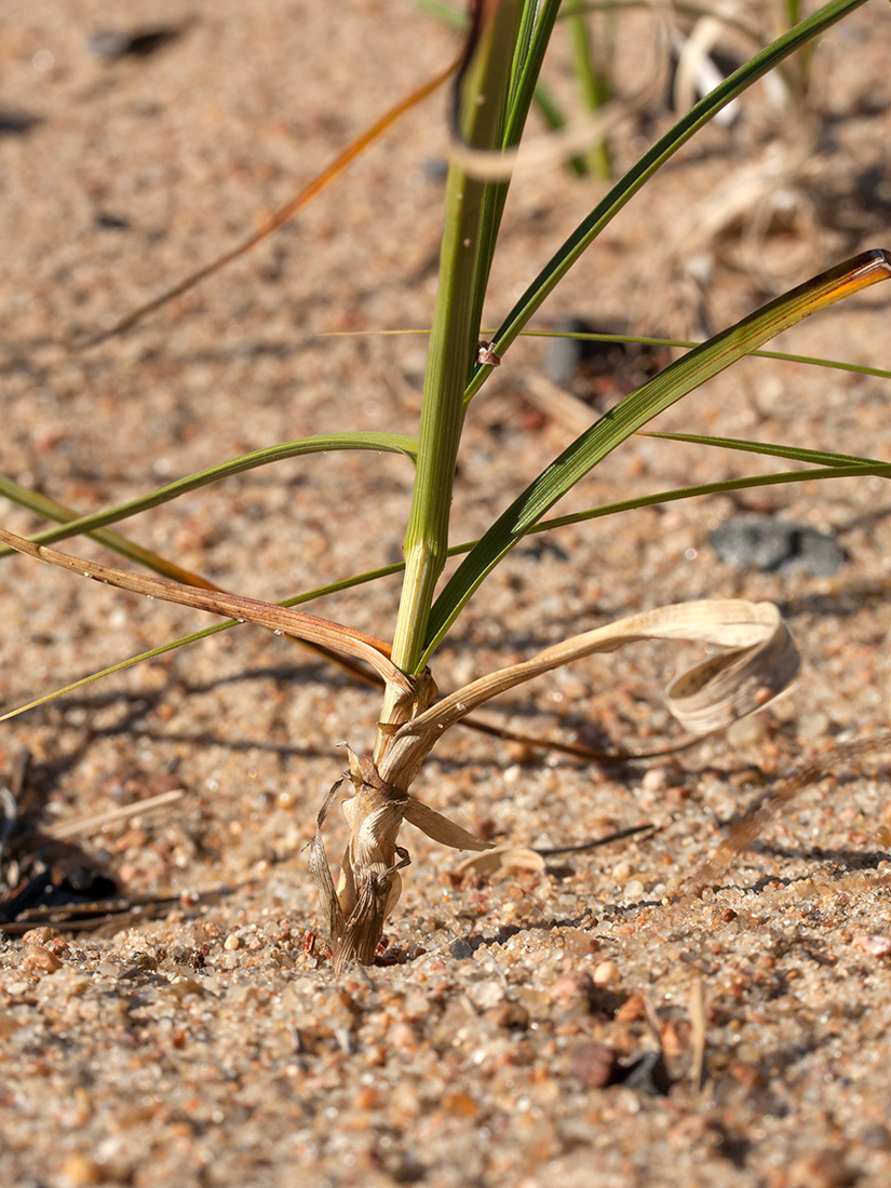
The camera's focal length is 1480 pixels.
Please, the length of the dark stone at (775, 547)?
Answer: 1.5cm
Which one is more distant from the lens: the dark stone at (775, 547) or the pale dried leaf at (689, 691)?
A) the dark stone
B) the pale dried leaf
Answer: A
